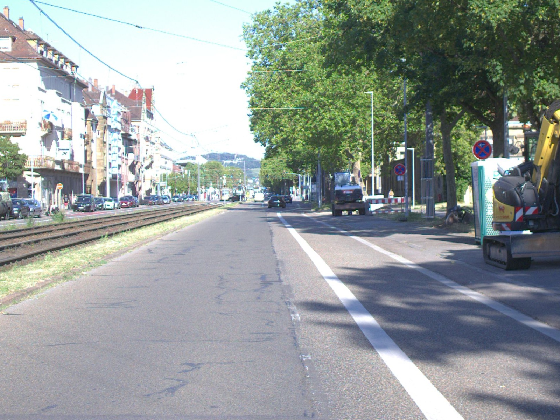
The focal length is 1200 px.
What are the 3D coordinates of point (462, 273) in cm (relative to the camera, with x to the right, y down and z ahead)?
(356, 123, 2347)

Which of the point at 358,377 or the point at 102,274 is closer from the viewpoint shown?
the point at 358,377

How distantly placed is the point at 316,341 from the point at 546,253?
1056 cm

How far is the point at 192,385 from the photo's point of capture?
31.6ft

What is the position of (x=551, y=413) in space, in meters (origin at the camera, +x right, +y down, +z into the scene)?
(1.98, 1.47, 8.78)

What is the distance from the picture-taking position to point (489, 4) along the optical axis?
29.3 meters

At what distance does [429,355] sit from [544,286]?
27.6 feet

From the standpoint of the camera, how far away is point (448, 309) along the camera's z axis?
16456 millimetres

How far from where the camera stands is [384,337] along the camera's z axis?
42.6 feet

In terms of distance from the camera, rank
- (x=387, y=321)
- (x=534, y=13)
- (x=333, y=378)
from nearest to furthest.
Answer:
(x=333, y=378), (x=387, y=321), (x=534, y=13)

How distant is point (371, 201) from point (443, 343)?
215 ft

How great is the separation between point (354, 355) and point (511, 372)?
5.01 feet

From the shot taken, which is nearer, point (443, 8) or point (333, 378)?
point (333, 378)

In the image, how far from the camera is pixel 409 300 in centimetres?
1760

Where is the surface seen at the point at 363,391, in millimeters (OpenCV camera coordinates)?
(660, 1418, 9444)

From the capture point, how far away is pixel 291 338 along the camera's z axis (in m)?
12.8

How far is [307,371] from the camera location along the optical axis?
10530 mm

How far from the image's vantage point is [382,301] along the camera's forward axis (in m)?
17.5

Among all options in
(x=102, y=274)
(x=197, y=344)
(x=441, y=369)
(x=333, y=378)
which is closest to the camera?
(x=333, y=378)

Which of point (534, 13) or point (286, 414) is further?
point (534, 13)

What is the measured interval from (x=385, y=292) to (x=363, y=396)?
984 cm

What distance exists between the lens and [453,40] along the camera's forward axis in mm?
36777

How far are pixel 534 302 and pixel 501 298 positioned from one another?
3.40 feet
